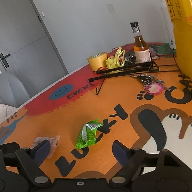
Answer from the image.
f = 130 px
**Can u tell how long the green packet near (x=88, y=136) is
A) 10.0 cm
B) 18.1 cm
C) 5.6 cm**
C

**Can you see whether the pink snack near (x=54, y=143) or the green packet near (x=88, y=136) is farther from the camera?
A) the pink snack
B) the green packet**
A

